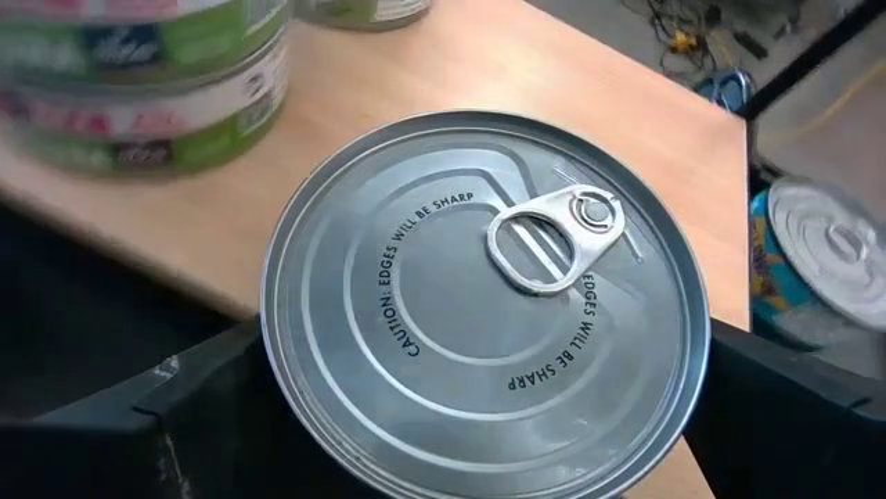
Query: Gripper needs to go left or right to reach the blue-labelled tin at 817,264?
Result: Right!
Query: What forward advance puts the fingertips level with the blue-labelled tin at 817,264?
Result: 10.3 centimetres.
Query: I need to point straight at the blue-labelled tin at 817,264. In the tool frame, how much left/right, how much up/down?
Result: 17.0 centimetres to the right, 2.6 centimetres down.
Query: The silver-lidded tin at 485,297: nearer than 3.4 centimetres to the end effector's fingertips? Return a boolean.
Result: true
